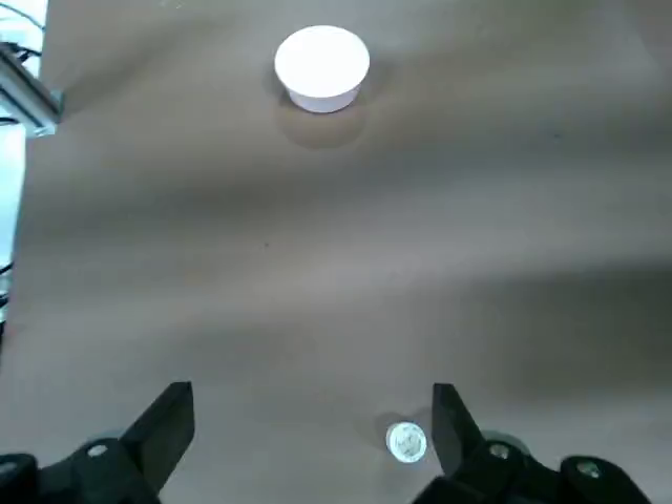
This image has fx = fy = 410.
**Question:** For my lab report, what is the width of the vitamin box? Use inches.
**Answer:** 1.5 in.

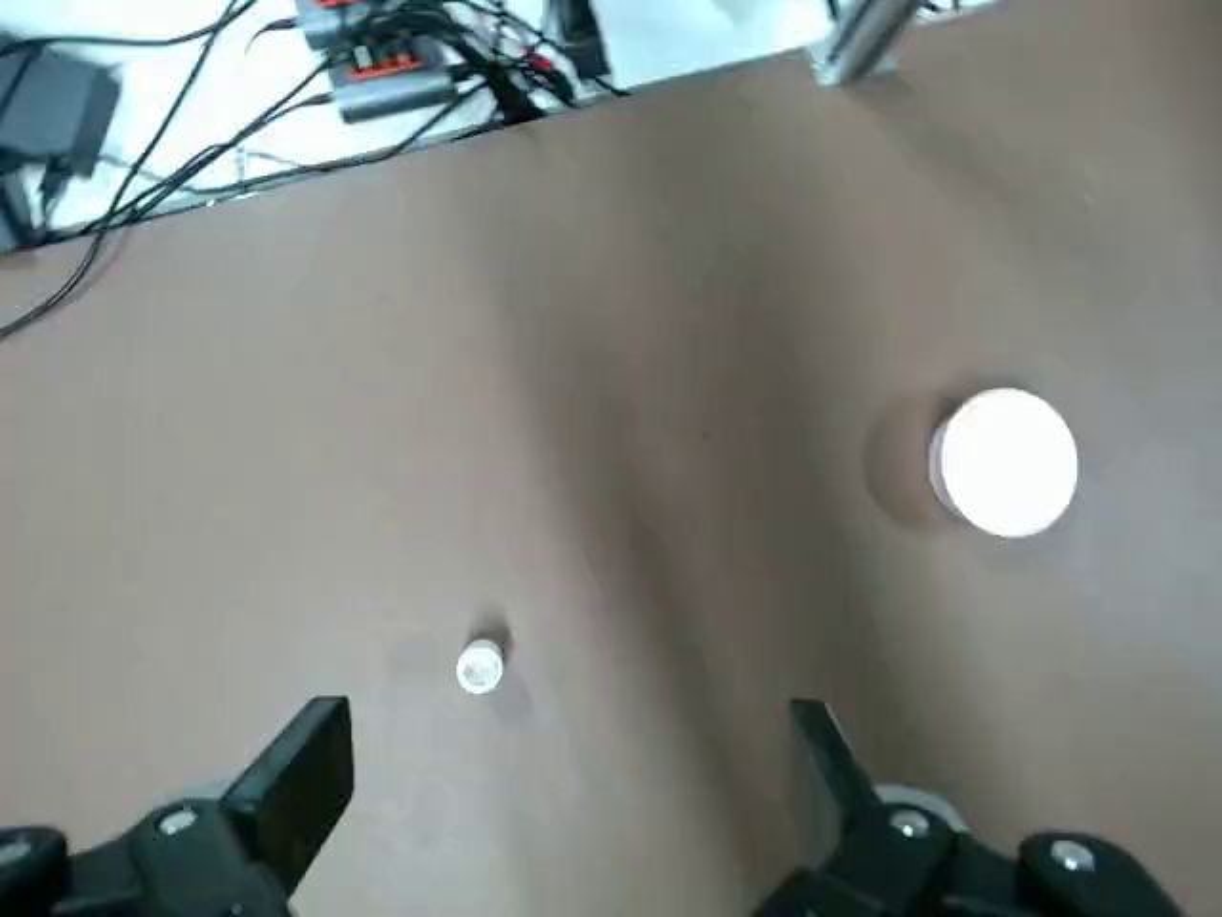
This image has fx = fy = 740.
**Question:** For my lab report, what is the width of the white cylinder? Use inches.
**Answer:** 4.8 in.

